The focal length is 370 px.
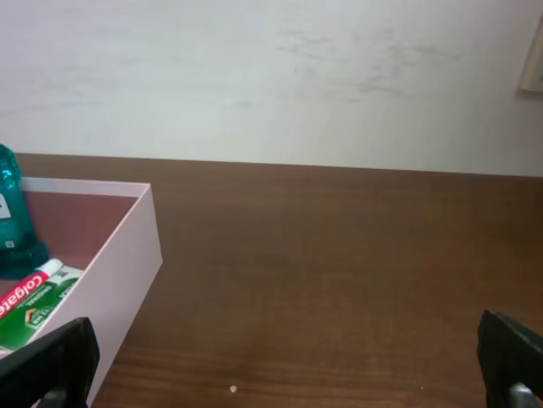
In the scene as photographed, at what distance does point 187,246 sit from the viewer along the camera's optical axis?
0.418 meters

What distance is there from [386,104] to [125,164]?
434 mm

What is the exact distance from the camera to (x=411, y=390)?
0.885 feet

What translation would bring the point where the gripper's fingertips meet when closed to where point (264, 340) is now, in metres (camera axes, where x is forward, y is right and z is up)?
(0.212, -0.006, -0.080)

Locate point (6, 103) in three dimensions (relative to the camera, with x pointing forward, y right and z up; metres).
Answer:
(0.605, -0.441, 0.166)

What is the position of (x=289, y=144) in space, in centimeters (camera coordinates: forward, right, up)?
(61.3, 2.9, 9.9)

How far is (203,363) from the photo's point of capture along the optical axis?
286 mm

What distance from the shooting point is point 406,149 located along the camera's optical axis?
606 millimetres

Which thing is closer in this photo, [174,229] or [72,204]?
[72,204]

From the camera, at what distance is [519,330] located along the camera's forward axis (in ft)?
0.263

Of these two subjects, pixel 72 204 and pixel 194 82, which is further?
pixel 194 82

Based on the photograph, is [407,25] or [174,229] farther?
[407,25]

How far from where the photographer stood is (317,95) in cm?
56.9

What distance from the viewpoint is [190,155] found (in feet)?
2.082

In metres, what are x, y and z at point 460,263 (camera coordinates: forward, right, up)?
(0.404, 0.210, -0.066)

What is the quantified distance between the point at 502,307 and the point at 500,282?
39mm

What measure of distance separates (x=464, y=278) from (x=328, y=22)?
0.379 metres

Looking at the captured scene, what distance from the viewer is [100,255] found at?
0.250 meters

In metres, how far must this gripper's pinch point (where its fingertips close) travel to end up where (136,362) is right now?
0.235

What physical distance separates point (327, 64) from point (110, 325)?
452 millimetres

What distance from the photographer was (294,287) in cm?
36.4

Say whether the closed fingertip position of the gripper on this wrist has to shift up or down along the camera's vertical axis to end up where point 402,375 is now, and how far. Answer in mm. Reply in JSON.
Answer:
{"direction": "down", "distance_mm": 97}

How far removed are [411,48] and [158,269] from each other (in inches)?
17.93

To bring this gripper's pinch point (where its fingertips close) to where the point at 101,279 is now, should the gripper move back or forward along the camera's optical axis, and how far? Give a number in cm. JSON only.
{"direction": "forward", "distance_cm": 16.0}

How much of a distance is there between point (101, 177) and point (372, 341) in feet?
1.522

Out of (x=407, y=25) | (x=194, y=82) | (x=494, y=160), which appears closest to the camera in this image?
(x=407, y=25)

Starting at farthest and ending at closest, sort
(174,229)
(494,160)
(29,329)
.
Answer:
(494,160)
(174,229)
(29,329)
